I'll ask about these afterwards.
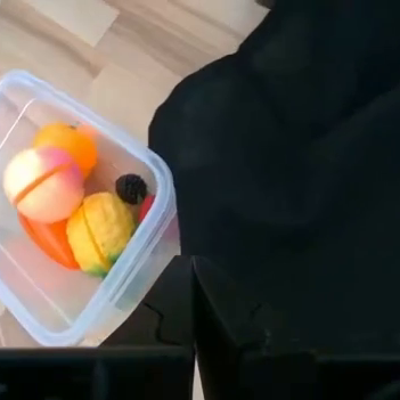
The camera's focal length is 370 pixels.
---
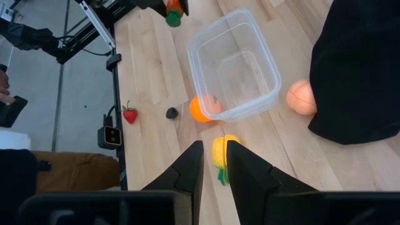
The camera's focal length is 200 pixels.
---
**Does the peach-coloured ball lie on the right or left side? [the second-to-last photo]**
Left

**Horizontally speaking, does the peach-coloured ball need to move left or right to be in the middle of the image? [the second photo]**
Left

